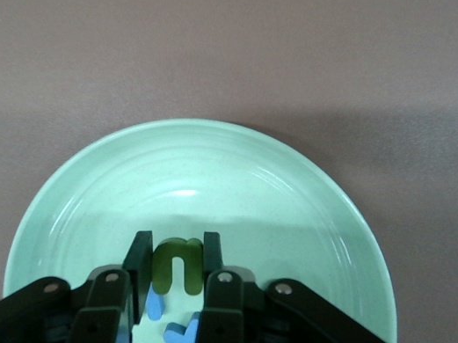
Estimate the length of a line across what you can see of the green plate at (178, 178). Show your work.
Physical size ≈ 17.1 cm
Edges: (34, 198), (375, 240)
Size in pixels = sqrt((375 - 34)^2 + (240 - 198)^2) = 344 px
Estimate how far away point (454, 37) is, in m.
0.180
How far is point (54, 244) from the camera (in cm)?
19.3
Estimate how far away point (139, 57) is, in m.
0.201
